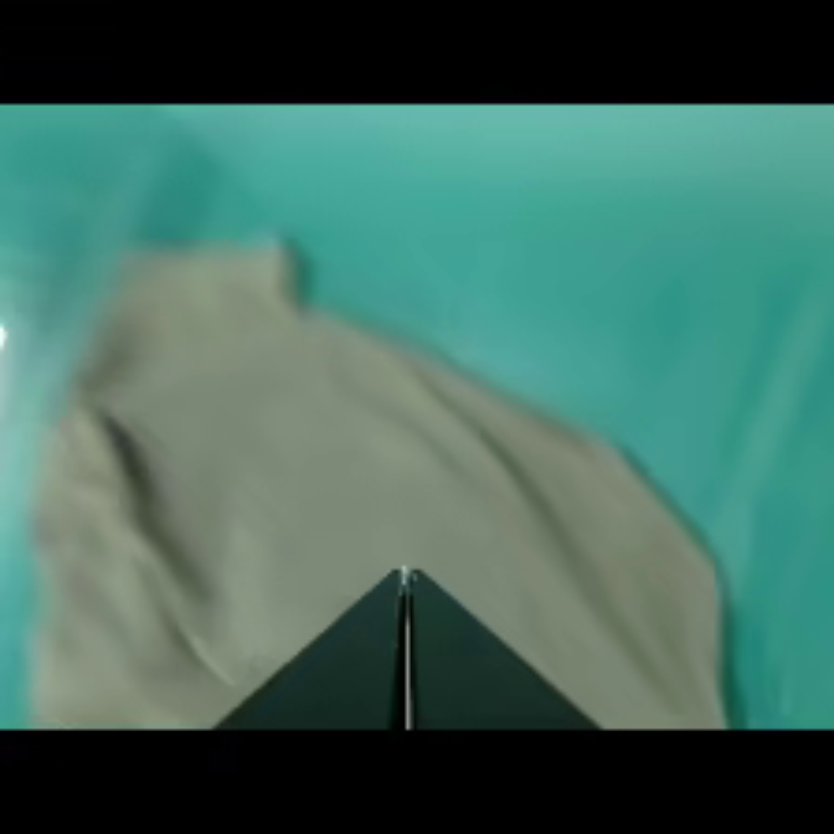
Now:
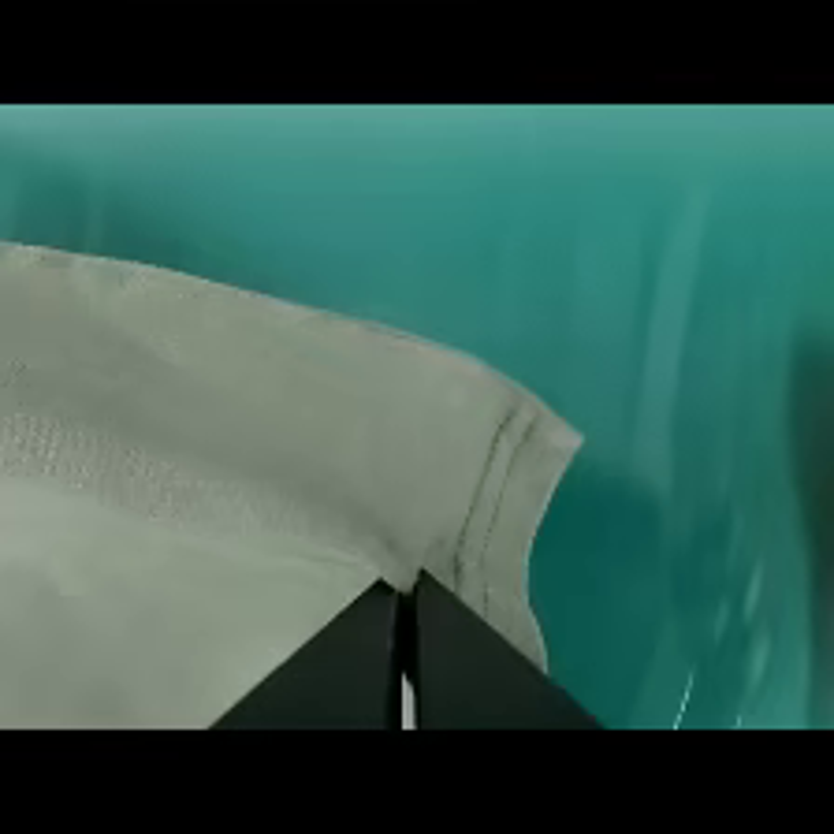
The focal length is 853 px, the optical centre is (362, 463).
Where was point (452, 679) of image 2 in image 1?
on the gripper
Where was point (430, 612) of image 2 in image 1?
on the gripper
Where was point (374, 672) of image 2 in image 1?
on the gripper
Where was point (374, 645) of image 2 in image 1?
on the gripper
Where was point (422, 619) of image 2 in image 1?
on the gripper
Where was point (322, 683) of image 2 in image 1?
on the gripper
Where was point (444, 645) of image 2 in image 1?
on the gripper
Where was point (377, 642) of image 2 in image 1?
on the gripper
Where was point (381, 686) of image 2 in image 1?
on the gripper
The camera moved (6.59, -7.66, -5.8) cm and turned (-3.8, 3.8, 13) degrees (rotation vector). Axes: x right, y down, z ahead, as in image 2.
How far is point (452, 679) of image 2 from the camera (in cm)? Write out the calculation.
In image 1: it moves with the camera, so can't triangulate
Depth by eye ≈ 11.7 cm
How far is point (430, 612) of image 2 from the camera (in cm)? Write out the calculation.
In image 1: it moves with the camera, so can't triangulate
Depth by eye ≈ 14.3 cm
